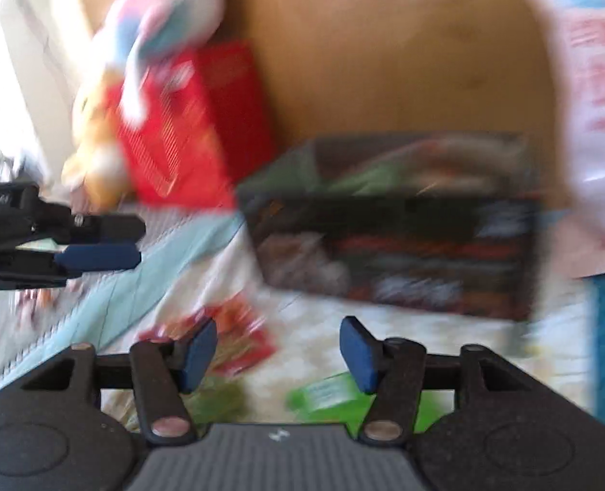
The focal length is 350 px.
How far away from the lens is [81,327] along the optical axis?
10.41 inches

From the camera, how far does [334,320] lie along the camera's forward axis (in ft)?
0.78

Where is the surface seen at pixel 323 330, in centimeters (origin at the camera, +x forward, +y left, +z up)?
(23.0, -1.4, -5.5)

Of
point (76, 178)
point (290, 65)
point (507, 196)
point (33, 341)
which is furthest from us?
point (76, 178)

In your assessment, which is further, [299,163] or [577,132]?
[299,163]

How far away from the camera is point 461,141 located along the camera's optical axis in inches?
10.49

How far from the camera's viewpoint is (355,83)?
36.9cm

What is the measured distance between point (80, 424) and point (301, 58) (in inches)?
16.40

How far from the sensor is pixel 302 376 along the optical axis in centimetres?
20.1

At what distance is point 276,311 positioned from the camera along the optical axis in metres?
0.25

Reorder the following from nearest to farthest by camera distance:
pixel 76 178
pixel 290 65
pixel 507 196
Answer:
pixel 507 196
pixel 290 65
pixel 76 178

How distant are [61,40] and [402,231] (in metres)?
0.85

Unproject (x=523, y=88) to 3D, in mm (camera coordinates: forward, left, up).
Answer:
(278, -218, 149)

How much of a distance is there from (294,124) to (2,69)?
691 millimetres

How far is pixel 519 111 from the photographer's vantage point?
29.6 cm

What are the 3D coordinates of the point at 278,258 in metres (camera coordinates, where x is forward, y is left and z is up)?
(0.261, 0.017, -0.010)

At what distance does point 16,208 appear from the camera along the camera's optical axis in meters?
0.13

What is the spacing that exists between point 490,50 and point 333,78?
0.18 meters

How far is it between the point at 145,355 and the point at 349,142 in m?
0.27

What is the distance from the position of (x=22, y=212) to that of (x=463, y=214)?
22.5 centimetres

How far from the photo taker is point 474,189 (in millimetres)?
175
